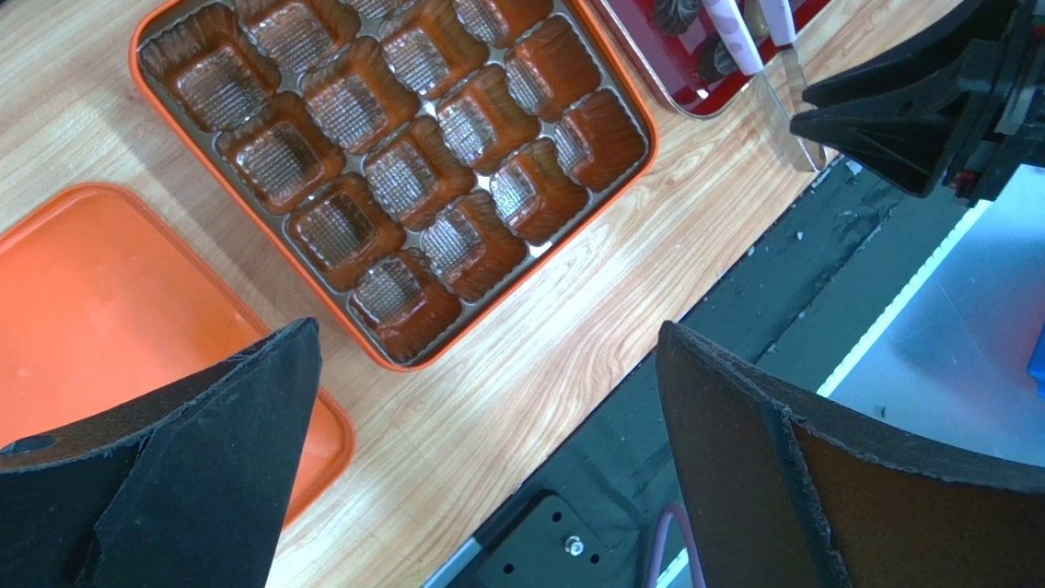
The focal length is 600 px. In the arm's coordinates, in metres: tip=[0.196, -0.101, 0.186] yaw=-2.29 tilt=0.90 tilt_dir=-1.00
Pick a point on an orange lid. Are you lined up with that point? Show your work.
Orange lid: at (83, 312)
Going straight down, the gripper lands at: (391, 294)
Offset right in the picture ≈ -0.137 m
Offset up in the picture ≈ -0.008 m
Picture right, in the arm's axes = (cos(yaw), sin(yaw)) = (cos(-2.29), sin(-2.29)) = (-0.659, -0.752)
Picture up, in the arm's axes = (-sin(yaw), cos(yaw)) = (0.752, -0.659)
Move = offset right × picture right + offset up × picture up = -0.137 × (-0.659, -0.752) + (-0.008) × (0.752, -0.659) = (0.084, 0.108) m
Goal = tip + move = (0.196, -0.101) + (0.084, 0.108) = (0.280, 0.007) m
Distance to move = √(0.084² + 0.108²) = 0.137 m
Lined up (within 0.02 m)? 0.137 ≥ 0.02, so no
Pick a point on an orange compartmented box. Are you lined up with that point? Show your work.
Orange compartmented box: at (382, 75)
Going straight down, the gripper lands at: (391, 294)
Offset right in the picture ≈ -0.003 m
Offset up in the picture ≈ 0.106 m
Picture right, in the arm's axes = (cos(yaw), sin(yaw)) = (cos(-2.29), sin(-2.29)) = (-0.659, -0.752)
Picture up, in the arm's axes = (-sin(yaw), cos(yaw)) = (0.752, -0.659)
Move = offset right × picture right + offset up × picture up = -0.003 × (-0.659, -0.752) + 0.106 × (0.752, -0.659) = (0.082, -0.068) m
Goal = tip + move = (0.196, -0.101) + (0.082, -0.068) = (0.278, -0.169) m
Distance to move = √(0.082² + (-0.068)²) = 0.107 m
Lined up (within 0.02 m)? 0.107 ≥ 0.02, so no
